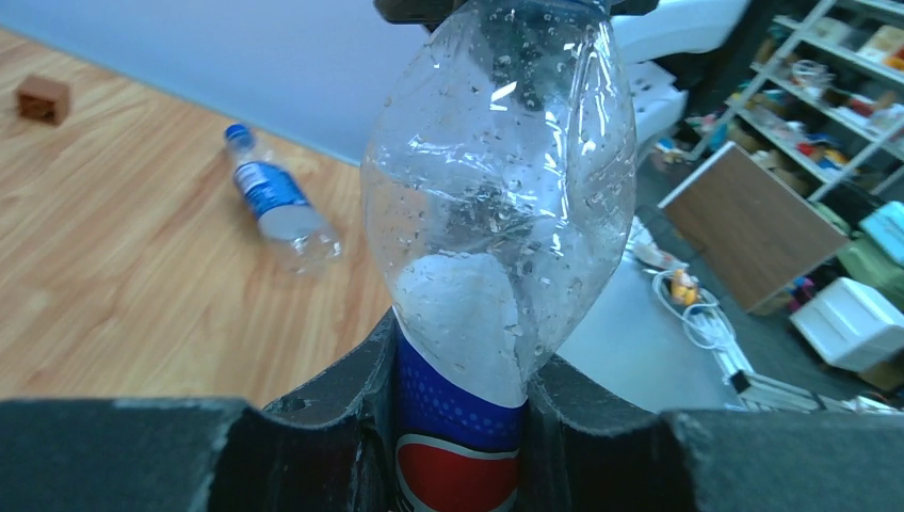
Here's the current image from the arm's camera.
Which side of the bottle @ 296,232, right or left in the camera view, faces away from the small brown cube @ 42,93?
right
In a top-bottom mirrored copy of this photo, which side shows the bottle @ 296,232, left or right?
left
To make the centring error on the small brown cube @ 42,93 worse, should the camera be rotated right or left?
right
